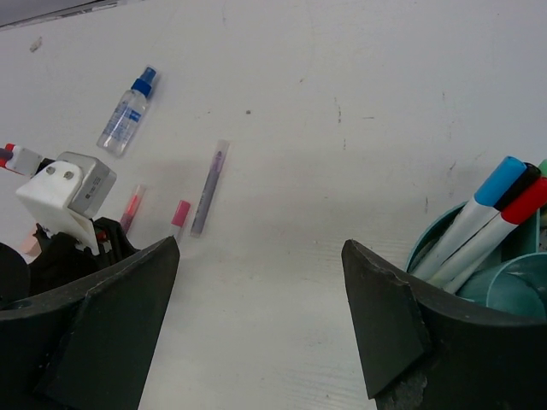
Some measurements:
Q1. In the actual world, the blue-capped bottle near (126, 119) is how far from the pink pen near (179, 217), in cm? Digits only.
A1. 16.5

Q2. how long the blue-capped bottle near (126, 119) is, in cm? Digits only.
A2. 12.8

Q3. distance camera the blue-capped bottle near (126, 119)
(Unit: cm) Digits only.
A3. 44.6

